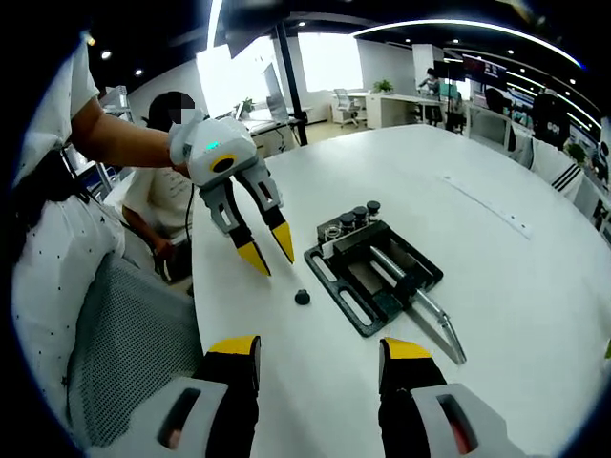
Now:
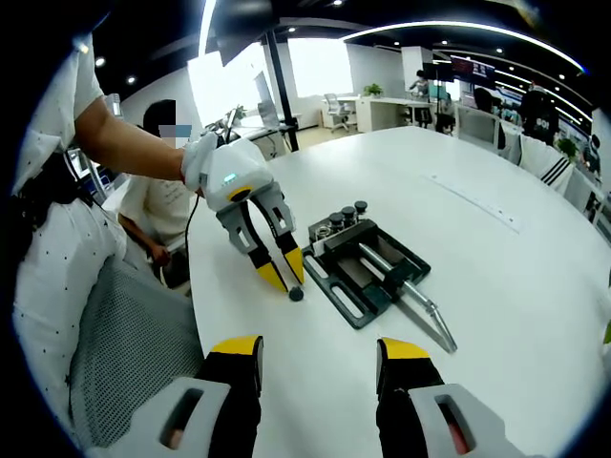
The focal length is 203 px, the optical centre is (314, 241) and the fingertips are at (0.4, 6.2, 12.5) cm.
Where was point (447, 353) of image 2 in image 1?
[455, 364]
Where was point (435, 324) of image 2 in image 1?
[446, 335]
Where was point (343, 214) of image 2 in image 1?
[354, 214]
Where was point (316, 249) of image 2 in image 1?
[325, 251]
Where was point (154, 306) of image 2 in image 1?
[153, 304]
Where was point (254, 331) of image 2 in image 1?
[252, 331]
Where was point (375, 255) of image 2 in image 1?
[387, 259]
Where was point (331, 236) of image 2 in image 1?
[341, 237]
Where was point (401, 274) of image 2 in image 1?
[413, 281]
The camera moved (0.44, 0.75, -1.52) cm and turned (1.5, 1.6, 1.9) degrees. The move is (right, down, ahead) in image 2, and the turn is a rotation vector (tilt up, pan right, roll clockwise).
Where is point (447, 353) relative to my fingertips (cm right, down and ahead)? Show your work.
Match in image 1: (455, 364)
Lens distortion: too large to triangulate
Estimated depth ≈ 16.6 cm
Right of the camera ≈ 14.9 cm
Down from the camera ≈ 12.6 cm
Offset = (right, down, depth) - fingertips = (14.9, 12.6, 16.6) - (0.4, 6.2, 12.5) = (14.5, 6.4, 4.1) cm
If I closed now, would that point be between the fingertips? no
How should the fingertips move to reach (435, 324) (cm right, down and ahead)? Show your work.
Match in image 1: (446, 335)
Lens distortion: too large to triangulate
Estimated depth ≈ 17.8 cm
Right of the camera ≈ 13.1 cm
Down from the camera ≈ 9.0 cm
Offset = (right, down, depth) - fingertips = (13.1, 9.0, 17.8) - (0.4, 6.2, 12.5) = (12.7, 2.8, 5.3) cm
If I closed now, would that point be between the fingertips? no
